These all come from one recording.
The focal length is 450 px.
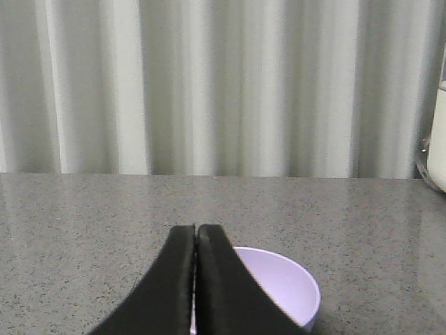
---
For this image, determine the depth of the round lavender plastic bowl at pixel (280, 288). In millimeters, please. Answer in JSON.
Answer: {"answer_mm": 421}
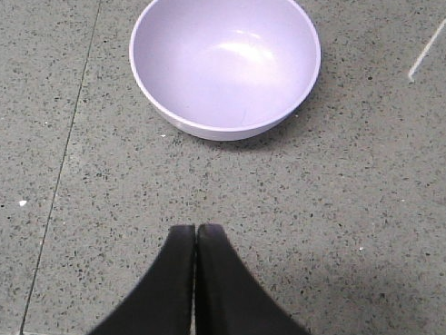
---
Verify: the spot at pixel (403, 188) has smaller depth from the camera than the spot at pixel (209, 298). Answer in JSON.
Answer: {"answer": false}
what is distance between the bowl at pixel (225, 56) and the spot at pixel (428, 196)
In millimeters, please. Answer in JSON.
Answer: {"answer_mm": 184}
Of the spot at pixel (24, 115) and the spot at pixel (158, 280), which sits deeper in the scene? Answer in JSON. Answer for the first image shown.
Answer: {"answer": "spot at pixel (24, 115)"}
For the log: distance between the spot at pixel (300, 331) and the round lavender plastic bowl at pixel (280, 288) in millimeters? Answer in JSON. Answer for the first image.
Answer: {"answer_mm": 359}
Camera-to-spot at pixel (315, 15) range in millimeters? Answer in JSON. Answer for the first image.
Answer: {"answer_mm": 746}
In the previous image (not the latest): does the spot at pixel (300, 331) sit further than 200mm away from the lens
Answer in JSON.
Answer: {"answer": false}
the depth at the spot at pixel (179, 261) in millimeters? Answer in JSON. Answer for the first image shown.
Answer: {"answer_mm": 95}
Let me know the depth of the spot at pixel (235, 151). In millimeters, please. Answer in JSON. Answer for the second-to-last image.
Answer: {"answer_mm": 830}
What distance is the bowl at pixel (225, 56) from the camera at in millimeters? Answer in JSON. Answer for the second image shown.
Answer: {"answer_mm": 360}
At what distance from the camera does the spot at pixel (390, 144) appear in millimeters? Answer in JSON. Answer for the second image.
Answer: {"answer_mm": 354}
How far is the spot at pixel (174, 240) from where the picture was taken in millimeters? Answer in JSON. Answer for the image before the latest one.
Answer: {"answer_mm": 106}
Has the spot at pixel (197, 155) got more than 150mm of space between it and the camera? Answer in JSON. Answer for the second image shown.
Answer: {"answer": true}
